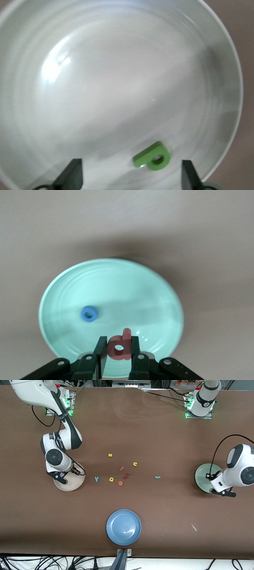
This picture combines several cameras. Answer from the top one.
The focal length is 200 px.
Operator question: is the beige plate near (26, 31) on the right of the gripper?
no
